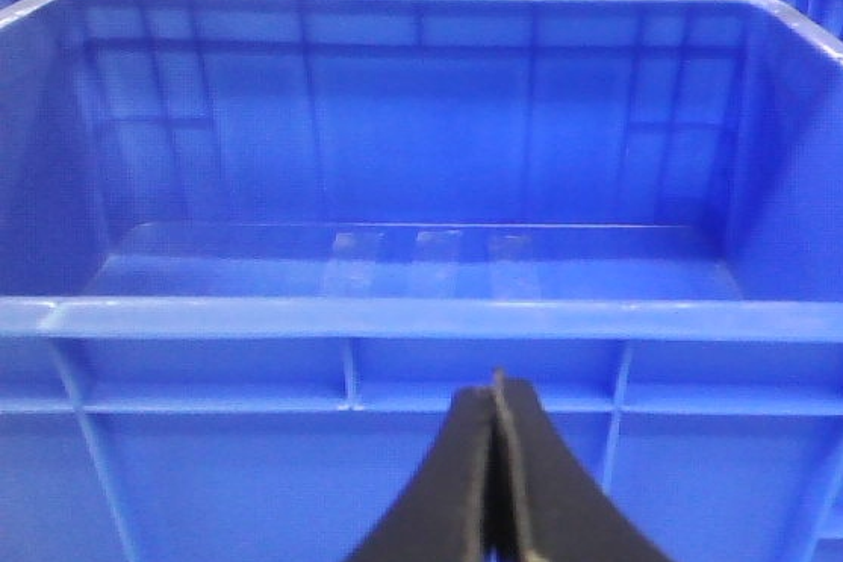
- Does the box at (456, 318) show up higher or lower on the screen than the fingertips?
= higher
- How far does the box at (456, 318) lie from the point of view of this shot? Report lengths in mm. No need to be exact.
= 167
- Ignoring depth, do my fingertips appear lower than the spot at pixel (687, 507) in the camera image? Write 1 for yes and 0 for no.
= 0
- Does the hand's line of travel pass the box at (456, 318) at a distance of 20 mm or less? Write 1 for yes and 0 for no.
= 1
